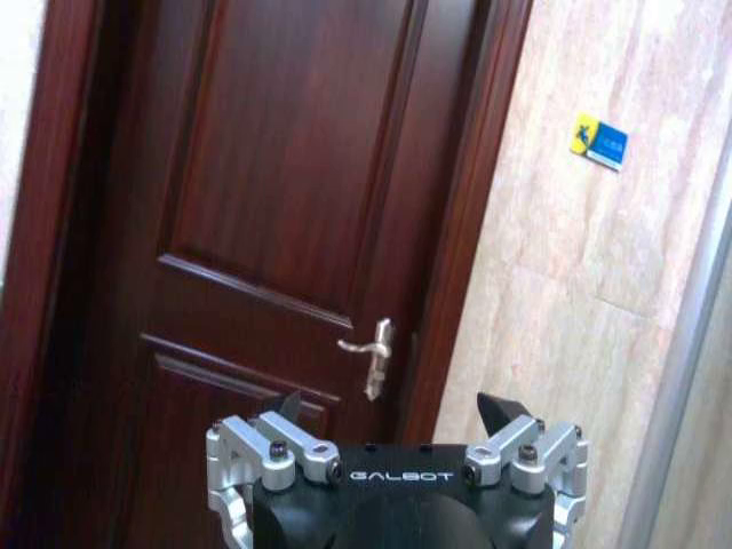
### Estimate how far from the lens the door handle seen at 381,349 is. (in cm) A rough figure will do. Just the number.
80

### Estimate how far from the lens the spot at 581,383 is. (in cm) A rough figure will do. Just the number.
79

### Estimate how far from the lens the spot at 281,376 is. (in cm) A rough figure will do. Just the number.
80

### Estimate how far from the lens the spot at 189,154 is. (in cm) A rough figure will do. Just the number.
76

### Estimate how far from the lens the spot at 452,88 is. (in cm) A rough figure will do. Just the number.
82

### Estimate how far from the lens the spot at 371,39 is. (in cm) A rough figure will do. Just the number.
79

